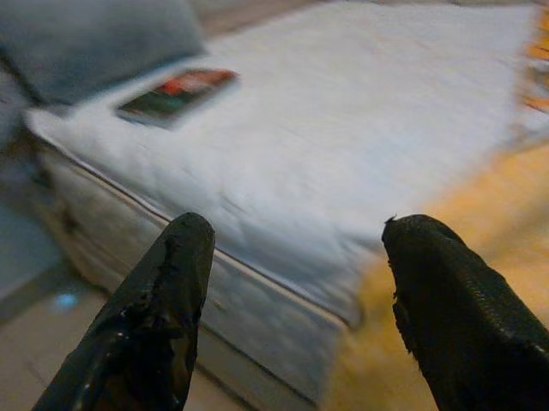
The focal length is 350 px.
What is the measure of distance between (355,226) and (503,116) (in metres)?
0.342

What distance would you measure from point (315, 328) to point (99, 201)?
1.378 ft

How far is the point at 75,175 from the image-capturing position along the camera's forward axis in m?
0.611

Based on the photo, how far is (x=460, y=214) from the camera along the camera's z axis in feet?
0.928

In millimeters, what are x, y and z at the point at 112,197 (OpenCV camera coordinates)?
(-258, -9, 555)

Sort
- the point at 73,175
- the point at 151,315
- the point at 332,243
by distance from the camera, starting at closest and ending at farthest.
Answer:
the point at 151,315
the point at 332,243
the point at 73,175

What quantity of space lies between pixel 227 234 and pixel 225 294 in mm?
105

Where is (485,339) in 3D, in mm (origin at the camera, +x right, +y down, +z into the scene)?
(37, 24, 61)

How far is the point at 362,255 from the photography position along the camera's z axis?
342 millimetres

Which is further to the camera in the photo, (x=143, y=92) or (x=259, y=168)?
(x=143, y=92)

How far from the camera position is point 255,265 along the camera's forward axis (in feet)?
1.360

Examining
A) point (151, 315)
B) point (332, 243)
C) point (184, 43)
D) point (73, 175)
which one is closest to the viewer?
point (151, 315)

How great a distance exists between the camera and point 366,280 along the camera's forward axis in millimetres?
301

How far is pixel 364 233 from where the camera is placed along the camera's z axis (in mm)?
351

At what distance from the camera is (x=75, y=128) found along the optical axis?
0.619 metres

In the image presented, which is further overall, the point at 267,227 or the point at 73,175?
the point at 73,175

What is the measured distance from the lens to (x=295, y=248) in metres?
0.378

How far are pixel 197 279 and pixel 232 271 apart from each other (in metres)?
0.370

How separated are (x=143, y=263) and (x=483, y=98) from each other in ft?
2.128

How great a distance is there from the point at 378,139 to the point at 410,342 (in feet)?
1.428

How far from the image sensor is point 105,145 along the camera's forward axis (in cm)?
56.9

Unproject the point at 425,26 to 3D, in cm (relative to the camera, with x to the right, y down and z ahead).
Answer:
(41.9, -49.3, 96.3)

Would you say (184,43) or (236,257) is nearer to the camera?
(236,257)
